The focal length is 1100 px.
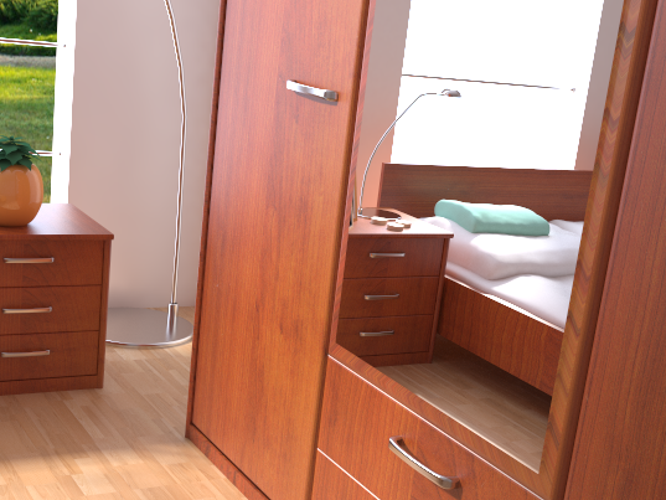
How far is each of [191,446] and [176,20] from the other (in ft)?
4.93

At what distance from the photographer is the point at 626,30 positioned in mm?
1404

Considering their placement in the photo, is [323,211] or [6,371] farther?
[6,371]

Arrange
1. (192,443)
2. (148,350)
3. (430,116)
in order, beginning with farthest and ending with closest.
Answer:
(148,350), (192,443), (430,116)

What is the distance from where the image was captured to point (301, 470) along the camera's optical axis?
2178mm

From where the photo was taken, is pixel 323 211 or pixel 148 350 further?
pixel 148 350

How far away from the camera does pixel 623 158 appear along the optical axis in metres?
1.42

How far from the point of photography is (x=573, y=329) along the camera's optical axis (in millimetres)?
1488

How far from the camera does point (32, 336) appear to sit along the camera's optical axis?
284cm

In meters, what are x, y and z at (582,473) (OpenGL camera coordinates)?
(0.34, -0.30, -1.47)

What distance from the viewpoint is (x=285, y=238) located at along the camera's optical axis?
2225mm

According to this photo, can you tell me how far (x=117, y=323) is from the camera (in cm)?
348

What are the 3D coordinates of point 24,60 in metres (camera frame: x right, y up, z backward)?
(-1.42, 0.87, -5.15)

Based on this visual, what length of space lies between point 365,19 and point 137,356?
5.24 ft

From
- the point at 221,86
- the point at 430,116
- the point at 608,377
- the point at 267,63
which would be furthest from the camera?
the point at 221,86

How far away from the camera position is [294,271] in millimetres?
2193

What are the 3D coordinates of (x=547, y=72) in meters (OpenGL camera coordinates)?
(0.30, 0.24, -1.53)

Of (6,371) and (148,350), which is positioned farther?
(148,350)

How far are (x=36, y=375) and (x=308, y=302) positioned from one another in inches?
41.1

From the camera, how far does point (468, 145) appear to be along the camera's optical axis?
1.69 m

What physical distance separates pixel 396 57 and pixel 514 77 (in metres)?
0.32

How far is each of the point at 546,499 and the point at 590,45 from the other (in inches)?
24.7

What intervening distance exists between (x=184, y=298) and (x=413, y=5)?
7.09ft
